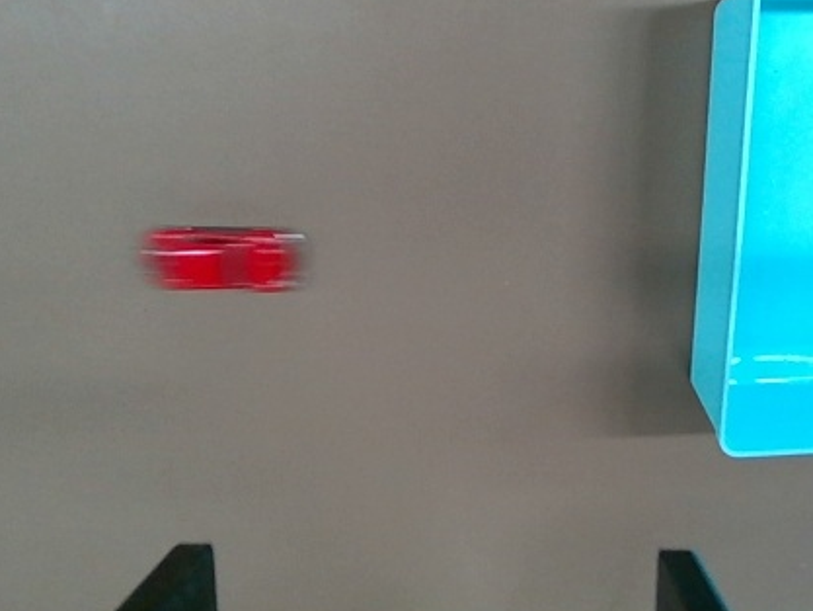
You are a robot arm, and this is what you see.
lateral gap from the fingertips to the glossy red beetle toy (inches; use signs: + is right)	-8.0
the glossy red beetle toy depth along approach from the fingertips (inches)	15.1
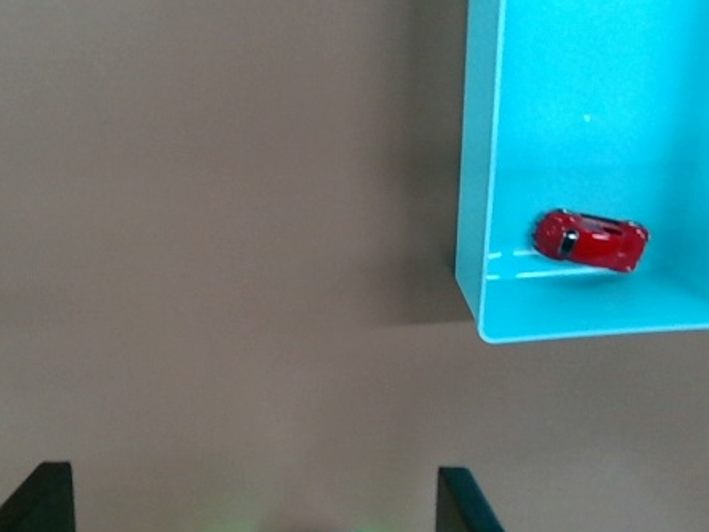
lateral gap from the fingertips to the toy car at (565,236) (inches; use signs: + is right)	9.6
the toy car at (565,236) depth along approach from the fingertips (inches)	14.8
